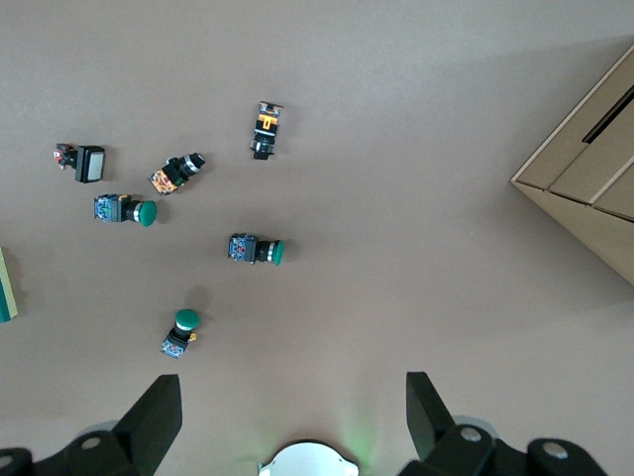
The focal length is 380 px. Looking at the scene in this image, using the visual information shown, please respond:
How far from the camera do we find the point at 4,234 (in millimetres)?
585

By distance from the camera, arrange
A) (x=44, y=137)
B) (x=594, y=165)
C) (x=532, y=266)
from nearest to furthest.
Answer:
1. (x=594, y=165)
2. (x=44, y=137)
3. (x=532, y=266)

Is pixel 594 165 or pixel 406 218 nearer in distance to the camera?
pixel 594 165

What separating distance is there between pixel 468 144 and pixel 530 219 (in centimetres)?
15.5

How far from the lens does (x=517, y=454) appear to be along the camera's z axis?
103mm

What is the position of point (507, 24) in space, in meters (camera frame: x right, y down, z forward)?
(0.246, -0.281, 0.496)

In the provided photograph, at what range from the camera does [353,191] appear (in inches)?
22.24

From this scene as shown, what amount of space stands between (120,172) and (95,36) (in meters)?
0.178

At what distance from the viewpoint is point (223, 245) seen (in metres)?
0.591

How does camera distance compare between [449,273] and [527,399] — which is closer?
[449,273]

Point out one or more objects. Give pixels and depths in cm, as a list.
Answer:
- load switch [5, 288]: 59.9 cm
- green push-buttons [256, 249]: 56.8 cm

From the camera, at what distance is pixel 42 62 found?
1.675 ft

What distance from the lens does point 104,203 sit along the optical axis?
543 millimetres

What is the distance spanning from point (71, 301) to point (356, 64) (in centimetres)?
57.5

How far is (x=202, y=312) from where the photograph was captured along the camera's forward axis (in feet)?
2.058

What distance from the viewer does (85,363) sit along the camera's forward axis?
658mm

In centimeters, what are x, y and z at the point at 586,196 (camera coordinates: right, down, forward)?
(28.6, -4.6, 40.6)

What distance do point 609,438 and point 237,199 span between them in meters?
0.803
